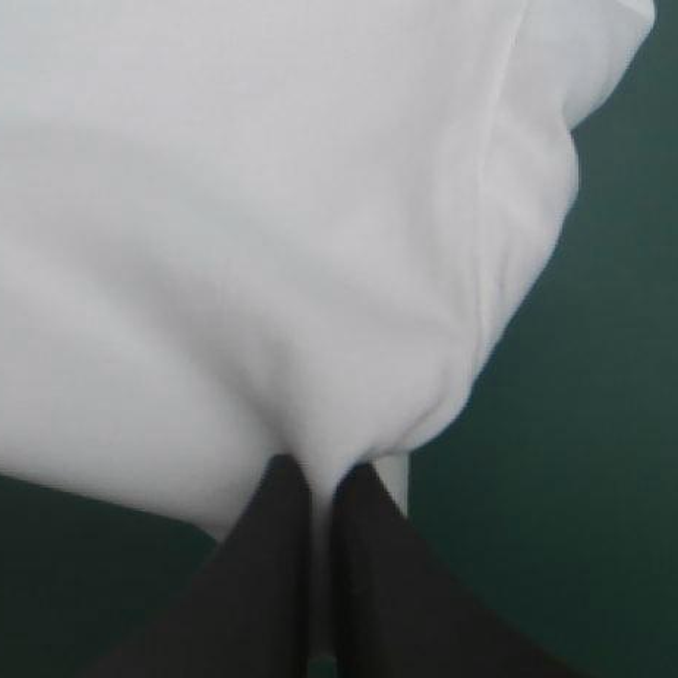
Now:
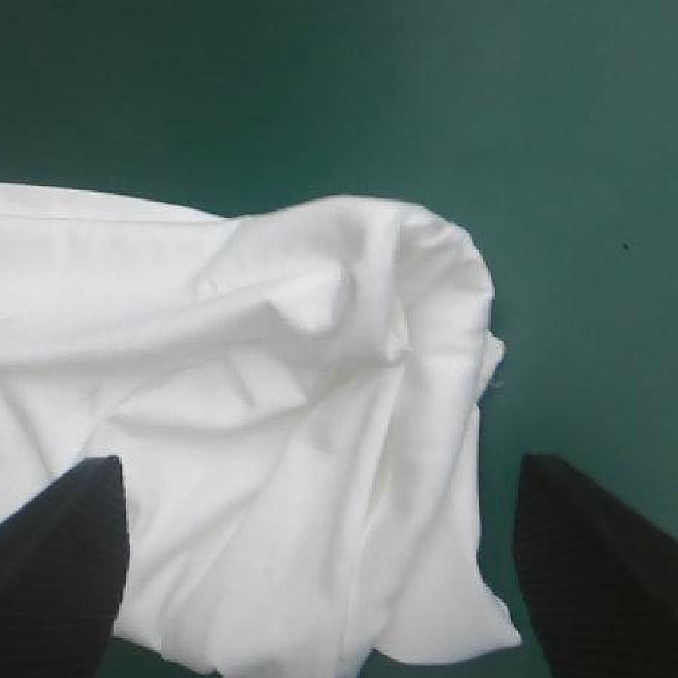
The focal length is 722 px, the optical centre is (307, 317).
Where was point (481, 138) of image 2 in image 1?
out of view
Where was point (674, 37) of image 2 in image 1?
out of view
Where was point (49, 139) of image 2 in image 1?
out of view
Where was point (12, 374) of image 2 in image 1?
out of view
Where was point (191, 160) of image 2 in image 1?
out of view
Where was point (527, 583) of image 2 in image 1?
on the gripper
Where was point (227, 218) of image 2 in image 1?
out of view
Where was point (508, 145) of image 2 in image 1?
out of view
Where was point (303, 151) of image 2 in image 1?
out of view
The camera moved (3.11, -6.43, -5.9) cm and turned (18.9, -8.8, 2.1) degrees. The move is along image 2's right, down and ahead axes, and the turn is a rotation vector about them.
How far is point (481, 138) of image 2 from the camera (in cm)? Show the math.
In image 1: out of view, so can't triangulate
Depth by eye: about 29.2 cm
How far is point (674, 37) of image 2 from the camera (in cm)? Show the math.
In image 1: out of view, so can't triangulate
Depth by eye: about 27.9 cm
